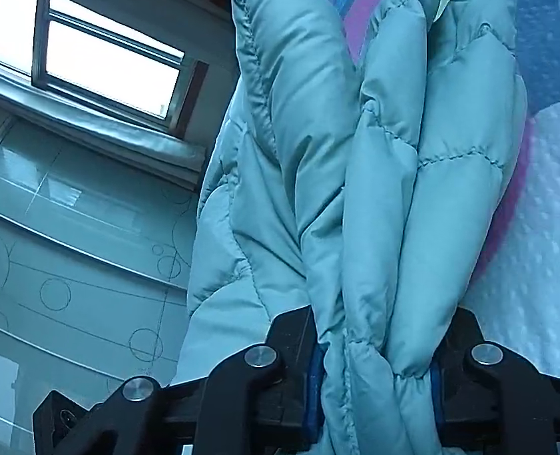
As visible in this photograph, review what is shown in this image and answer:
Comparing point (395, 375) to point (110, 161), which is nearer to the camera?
point (395, 375)

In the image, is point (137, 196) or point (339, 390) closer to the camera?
point (339, 390)

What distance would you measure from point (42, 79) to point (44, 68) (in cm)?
8.4

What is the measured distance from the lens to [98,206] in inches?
96.72

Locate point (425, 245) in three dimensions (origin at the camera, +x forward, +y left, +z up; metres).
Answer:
(0.084, -0.031, -0.004)

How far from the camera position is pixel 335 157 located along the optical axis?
0.327 ft

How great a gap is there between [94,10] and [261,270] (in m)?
2.03

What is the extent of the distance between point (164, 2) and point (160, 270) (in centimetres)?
149.9

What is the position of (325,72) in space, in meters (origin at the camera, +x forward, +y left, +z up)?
(0.105, -0.011, 0.042)

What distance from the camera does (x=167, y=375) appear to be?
215.7 cm

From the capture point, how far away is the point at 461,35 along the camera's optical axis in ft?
0.34

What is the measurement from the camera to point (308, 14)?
0.12 m

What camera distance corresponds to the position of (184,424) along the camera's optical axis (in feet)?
0.23

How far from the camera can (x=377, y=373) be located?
7.3cm

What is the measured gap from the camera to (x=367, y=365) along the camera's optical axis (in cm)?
7.4

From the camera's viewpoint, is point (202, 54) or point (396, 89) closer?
point (396, 89)

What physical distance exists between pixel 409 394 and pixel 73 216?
104.28 inches

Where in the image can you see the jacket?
(389, 162)
